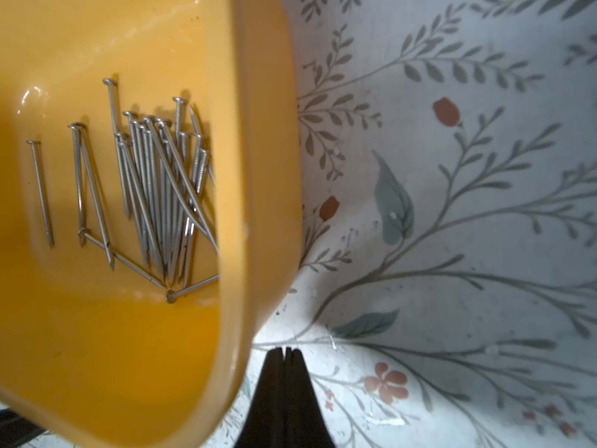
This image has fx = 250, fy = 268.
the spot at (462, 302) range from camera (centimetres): 9
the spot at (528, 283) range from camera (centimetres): 8
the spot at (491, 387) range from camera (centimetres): 9
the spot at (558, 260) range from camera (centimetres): 8
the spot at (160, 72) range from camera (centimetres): 13
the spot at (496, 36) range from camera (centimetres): 8
